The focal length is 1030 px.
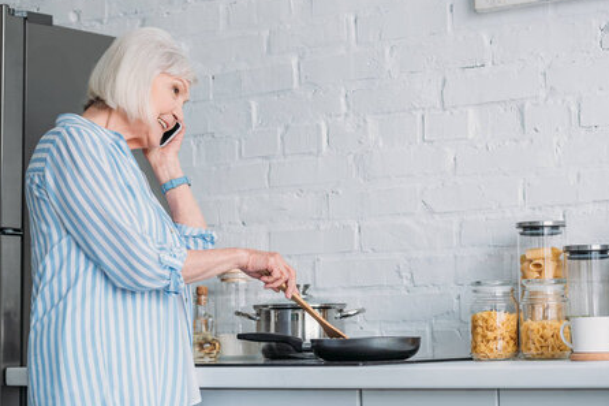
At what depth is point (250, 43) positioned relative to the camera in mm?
3026

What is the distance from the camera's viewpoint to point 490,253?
266cm

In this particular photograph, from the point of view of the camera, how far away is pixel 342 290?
284 centimetres

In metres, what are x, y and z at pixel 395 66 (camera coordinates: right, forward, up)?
(0.25, 2.81, 0.37)

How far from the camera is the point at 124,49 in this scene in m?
2.28

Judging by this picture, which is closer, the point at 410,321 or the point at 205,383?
the point at 205,383

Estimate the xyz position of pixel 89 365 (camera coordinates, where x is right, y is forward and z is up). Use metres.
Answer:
(-0.43, 2.04, -0.32)

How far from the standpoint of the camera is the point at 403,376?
80.6 inches

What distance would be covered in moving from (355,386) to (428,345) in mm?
658

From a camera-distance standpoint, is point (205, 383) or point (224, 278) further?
point (224, 278)

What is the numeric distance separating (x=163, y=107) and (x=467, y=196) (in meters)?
0.86

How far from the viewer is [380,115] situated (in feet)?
9.24

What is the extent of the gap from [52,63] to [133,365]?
112cm

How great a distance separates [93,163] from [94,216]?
11 centimetres

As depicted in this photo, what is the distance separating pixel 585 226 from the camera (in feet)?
8.37

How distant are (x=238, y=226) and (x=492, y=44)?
0.90 meters

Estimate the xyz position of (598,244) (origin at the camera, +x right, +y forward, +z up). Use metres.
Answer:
(0.70, 2.47, -0.10)

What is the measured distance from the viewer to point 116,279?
6.70ft

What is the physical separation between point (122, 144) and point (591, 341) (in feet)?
3.51

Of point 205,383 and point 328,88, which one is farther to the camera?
point 328,88

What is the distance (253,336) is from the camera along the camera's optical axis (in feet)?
7.72
